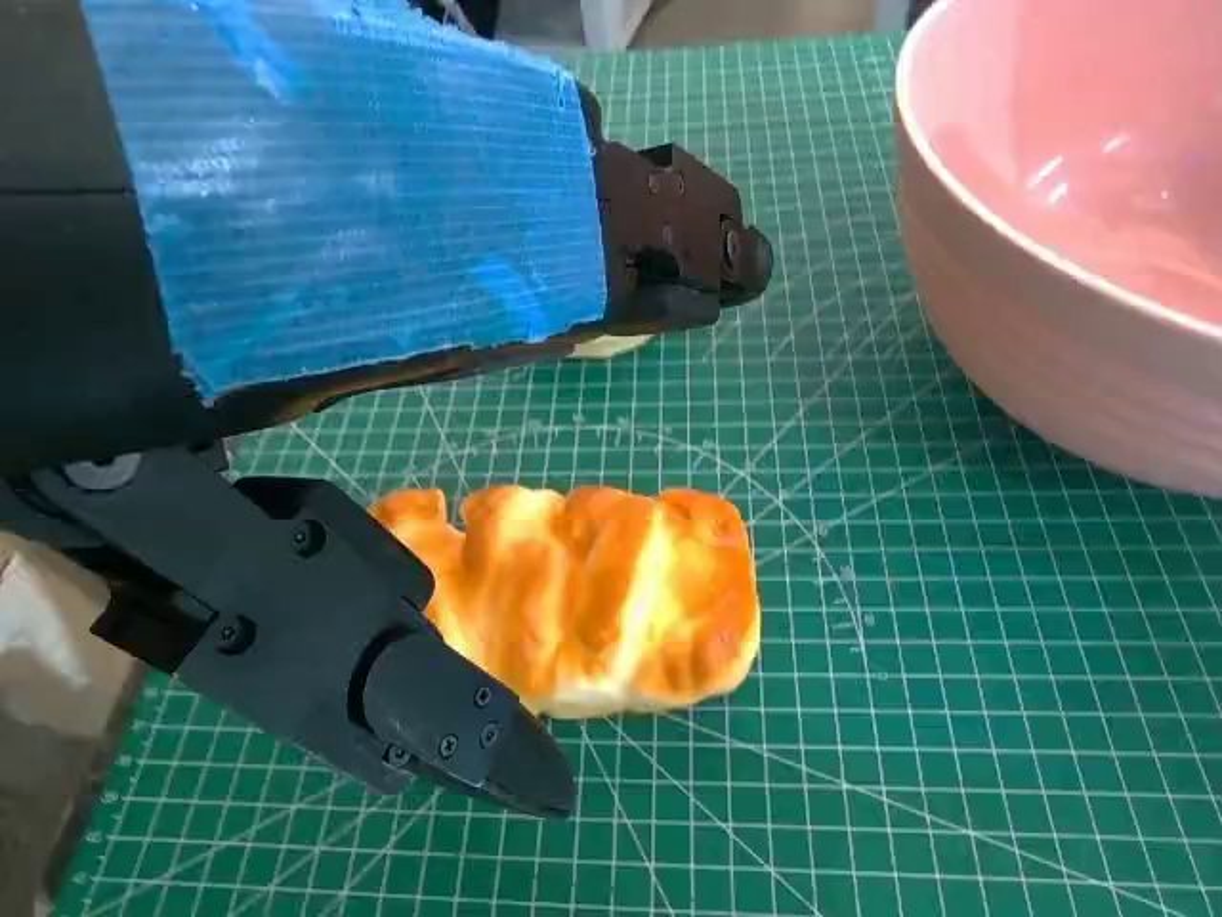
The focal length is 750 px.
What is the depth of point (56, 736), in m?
0.22
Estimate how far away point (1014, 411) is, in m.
0.21
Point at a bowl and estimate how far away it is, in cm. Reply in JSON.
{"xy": [1058, 123], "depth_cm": 26.3}
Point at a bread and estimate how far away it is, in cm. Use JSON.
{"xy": [604, 600], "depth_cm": 18.1}
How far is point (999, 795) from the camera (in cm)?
18.6
